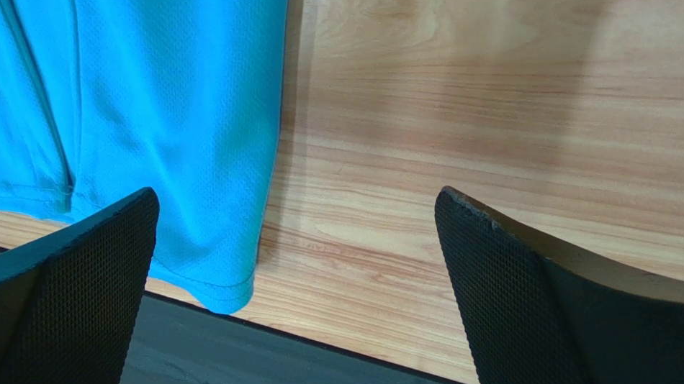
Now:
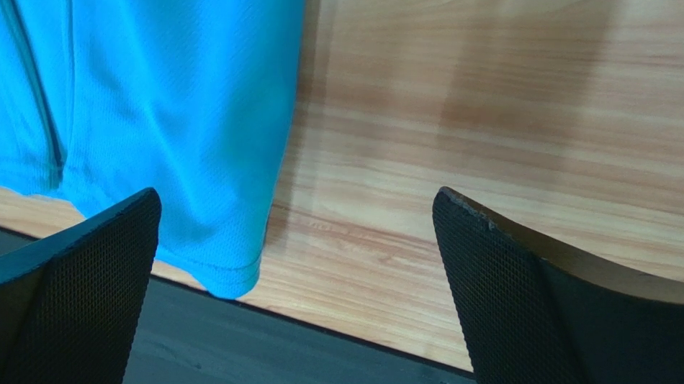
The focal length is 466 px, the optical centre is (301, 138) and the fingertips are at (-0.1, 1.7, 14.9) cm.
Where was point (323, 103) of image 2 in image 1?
[308, 134]
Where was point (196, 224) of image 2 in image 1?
[193, 245]
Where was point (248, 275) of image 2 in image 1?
[241, 292]
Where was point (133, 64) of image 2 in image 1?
[134, 100]
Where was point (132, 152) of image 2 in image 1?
[134, 179]
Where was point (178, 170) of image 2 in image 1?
[176, 195]
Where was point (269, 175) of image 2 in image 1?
[258, 199]
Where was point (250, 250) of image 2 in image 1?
[242, 268]
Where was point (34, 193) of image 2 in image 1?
[49, 218]
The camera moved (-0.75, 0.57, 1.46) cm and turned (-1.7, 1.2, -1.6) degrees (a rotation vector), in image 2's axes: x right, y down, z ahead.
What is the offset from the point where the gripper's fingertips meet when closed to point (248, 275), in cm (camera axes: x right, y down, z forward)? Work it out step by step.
In image 1: (241, 292)
Lens distortion: too large to triangulate
Estimated depth: about 19.7 cm
Right of the camera = (x - centre x) * depth / focal length = (248 - 301) * 19.7 / 466 = -2.2 cm
Down from the camera = (y - centre y) * depth / focal length = (275 - 138) * 19.7 / 466 = 5.8 cm
Offset = (right, down, depth) - fingertips = (-2.2, 5.8, 19.7) - (-0.1, 1.7, 14.9) = (-2.1, 4.1, 4.8) cm
Between the fingers? no
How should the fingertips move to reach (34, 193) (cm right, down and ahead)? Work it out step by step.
In image 1: (49, 218)
Lens distortion: small
Corrected for the turn = (49, 218) rotated by (1.7, -1.2, 1.6) degrees = (35, 197)
Parallax in y = 197 - 193 = 4 px, too small to triangulate
Estimated depth: about 23.1 cm
Right of the camera: about -13.4 cm
Down from the camera: about 2.8 cm
Offset = (right, down, depth) - fingertips = (-13.4, 2.8, 23.1) - (-0.1, 1.7, 14.9) = (-13.3, 1.1, 8.2) cm
Between the fingers? no
